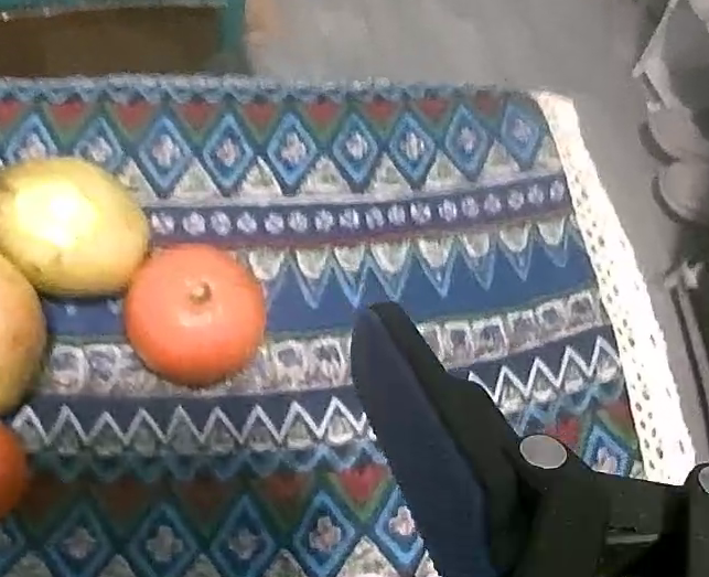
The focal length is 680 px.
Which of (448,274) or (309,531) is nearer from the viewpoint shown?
(309,531)

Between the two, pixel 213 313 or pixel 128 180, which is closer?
pixel 213 313

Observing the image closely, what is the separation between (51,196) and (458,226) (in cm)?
22.1

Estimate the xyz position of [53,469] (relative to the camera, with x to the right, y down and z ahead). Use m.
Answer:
(-0.126, 0.086, 0.276)

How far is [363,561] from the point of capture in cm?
29.4

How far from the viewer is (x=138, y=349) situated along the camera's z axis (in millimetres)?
285

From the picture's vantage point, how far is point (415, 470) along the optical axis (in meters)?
0.10

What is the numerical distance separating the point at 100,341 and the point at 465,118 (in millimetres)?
244

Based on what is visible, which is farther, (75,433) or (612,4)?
(612,4)

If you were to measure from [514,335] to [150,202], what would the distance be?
0.677ft

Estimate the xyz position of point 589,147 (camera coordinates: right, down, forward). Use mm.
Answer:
(385, -198, 1035)

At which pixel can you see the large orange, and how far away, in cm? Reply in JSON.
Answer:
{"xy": [196, 313], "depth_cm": 27.8}

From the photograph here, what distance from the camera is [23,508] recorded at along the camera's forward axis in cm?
26.4

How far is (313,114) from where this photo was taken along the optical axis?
379 millimetres

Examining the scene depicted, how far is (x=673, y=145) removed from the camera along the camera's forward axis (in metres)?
1.02

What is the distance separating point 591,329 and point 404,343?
274 mm

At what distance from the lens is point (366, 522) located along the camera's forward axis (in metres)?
0.30

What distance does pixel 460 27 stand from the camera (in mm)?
1104
